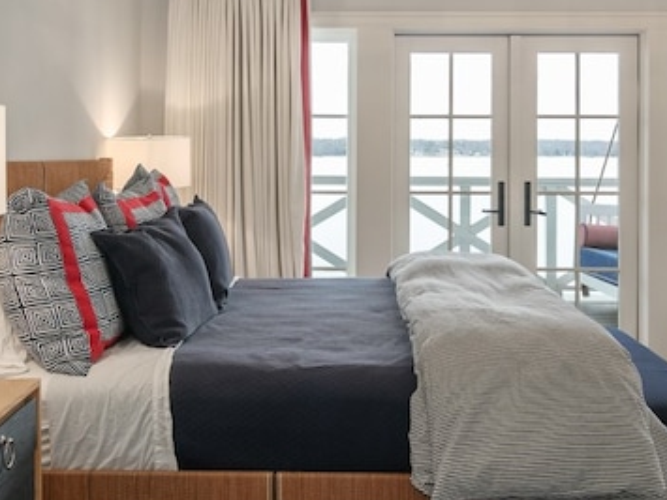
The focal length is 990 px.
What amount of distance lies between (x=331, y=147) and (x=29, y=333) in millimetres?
3373

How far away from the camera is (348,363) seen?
8.49ft

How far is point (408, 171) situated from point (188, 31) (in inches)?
57.5

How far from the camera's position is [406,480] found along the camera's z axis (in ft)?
8.07

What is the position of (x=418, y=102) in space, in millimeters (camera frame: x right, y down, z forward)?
(482, -842, 5687)

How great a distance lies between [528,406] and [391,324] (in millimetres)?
828

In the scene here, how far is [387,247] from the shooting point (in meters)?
5.63

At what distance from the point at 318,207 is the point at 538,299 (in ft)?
9.03

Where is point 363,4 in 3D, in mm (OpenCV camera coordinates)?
(166, -1362, 5538)

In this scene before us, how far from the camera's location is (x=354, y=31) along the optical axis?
5577mm

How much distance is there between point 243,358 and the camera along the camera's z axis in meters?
2.62

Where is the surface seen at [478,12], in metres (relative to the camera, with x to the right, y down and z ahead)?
(0.80, -1.31, 5.52)

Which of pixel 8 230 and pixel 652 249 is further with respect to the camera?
pixel 652 249

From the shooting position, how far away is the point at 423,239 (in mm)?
5741

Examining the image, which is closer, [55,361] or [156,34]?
[55,361]

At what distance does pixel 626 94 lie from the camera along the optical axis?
5670 mm

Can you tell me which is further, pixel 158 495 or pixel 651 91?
pixel 651 91

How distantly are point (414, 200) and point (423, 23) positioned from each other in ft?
3.24

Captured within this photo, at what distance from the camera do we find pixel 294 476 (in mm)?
2481

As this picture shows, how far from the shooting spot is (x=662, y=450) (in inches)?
96.7

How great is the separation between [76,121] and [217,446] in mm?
2195
